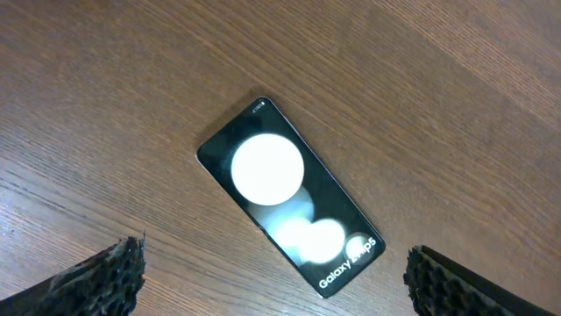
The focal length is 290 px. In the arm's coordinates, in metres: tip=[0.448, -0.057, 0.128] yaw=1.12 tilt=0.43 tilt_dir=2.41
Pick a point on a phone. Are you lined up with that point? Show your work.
Phone: at (259, 161)
Going straight down, the gripper lands at: (258, 193)
Error right in the picture: about 0.001 m
Error up in the picture: about 0.025 m
Picture right, in the arm's axes = (cos(yaw), sin(yaw)) = (cos(1.12), sin(1.12)) = (0.436, 0.900)
Picture up, in the arm's axes = (-sin(yaw), cos(yaw)) = (-0.900, 0.436)
Move = error right * picture right + error up * picture up = 0.001 * (0.436, 0.900) + 0.025 * (-0.900, 0.436) = (-0.022, 0.012) m
Goal = tip + move = (0.448, -0.057) + (-0.022, 0.012) = (0.426, -0.045) m
Length of the move = sqrt((-0.022)^2 + 0.012^2) = 0.025 m
Lined up (within 0.02 m)? 0.025 >= 0.02, so no
